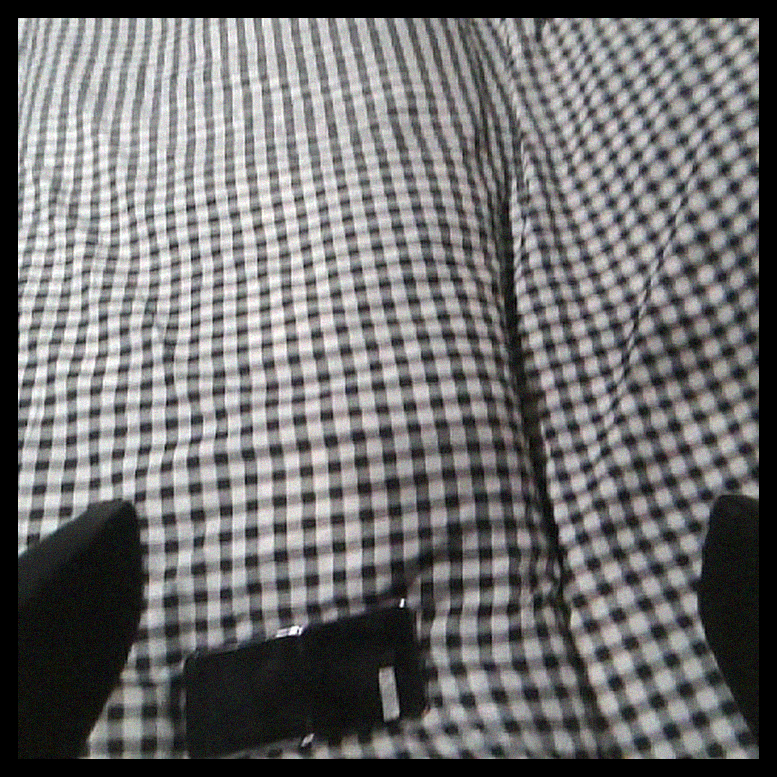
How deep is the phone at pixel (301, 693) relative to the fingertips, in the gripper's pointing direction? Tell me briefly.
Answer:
About 0.283 m along the axis.
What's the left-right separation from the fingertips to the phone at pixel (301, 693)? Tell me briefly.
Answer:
About 0.081 m to the left.
